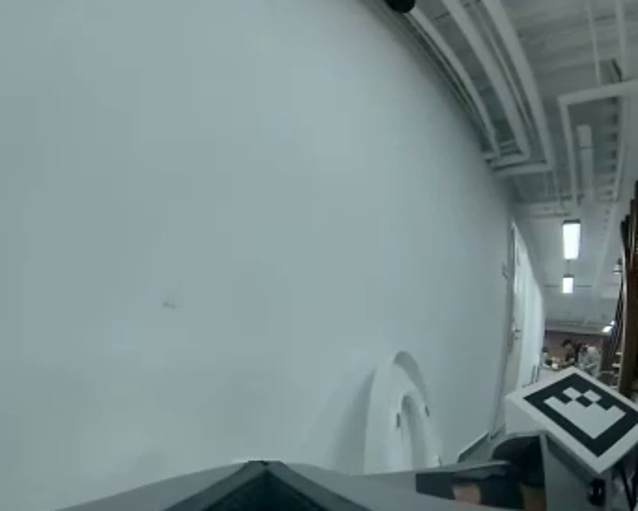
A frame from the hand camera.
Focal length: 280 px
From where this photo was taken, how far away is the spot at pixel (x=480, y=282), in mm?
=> 1726
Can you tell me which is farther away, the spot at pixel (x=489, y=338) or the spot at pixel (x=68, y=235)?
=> spot at pixel (x=489, y=338)
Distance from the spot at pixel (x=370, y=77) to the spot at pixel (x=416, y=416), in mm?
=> 1207
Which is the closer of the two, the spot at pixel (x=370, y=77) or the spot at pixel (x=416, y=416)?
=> spot at pixel (x=416, y=416)
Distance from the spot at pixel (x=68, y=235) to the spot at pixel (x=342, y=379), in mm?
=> 709
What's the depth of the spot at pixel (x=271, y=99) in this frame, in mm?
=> 682
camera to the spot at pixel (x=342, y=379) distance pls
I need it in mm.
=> 725
